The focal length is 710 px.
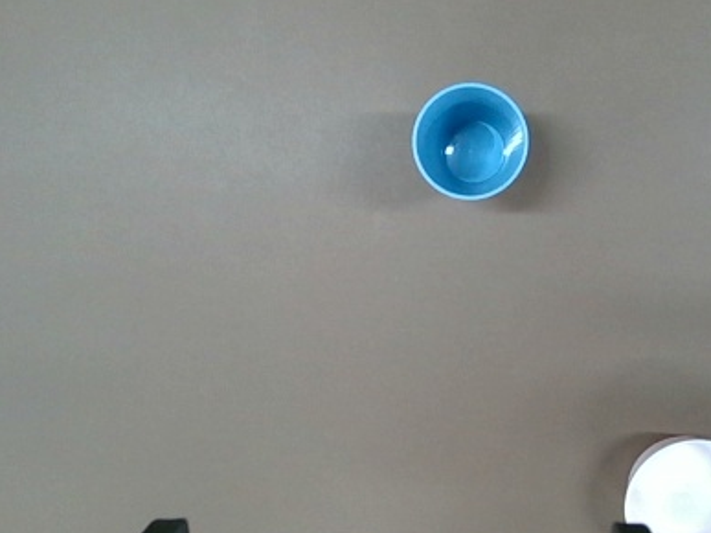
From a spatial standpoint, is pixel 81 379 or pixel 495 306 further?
pixel 81 379

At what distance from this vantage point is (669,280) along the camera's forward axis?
59.3 centimetres

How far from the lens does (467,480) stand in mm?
642

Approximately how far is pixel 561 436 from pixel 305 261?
0.916 feet

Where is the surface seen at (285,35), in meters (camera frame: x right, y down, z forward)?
(-0.058, -0.199, 0.635)

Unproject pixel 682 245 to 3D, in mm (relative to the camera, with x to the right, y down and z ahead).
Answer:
(283, -19, 588)

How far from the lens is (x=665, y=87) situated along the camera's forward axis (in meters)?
0.580

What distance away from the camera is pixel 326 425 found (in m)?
0.661

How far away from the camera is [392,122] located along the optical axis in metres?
0.625

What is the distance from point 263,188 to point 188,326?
146mm

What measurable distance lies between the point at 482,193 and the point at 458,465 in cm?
25.8

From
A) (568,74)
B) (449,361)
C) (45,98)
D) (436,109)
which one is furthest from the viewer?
(45,98)

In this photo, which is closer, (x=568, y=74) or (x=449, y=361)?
(x=568, y=74)

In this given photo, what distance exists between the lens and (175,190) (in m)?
0.666

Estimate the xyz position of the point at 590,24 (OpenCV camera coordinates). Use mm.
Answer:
(198, -204, 587)

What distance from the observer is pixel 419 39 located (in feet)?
2.015

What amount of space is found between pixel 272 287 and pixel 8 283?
25.1 cm

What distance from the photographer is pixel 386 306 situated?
641mm

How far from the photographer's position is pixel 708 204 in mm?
581

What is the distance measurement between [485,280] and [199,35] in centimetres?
32.9

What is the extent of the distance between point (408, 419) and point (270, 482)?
0.477 ft

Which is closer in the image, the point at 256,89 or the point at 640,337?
the point at 640,337

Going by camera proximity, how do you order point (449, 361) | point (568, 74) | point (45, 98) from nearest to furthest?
1. point (568, 74)
2. point (449, 361)
3. point (45, 98)
